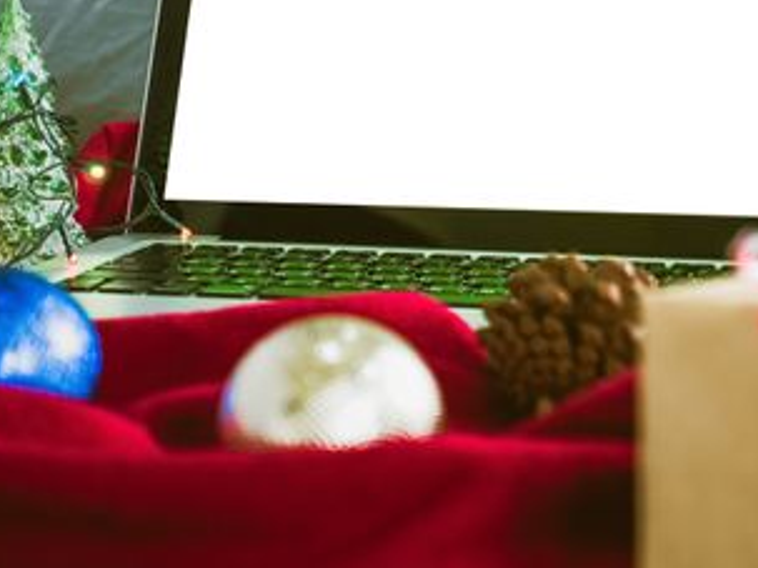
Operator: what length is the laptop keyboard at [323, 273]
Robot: 10.7 inches
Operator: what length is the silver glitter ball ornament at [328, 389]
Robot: 2.5 inches
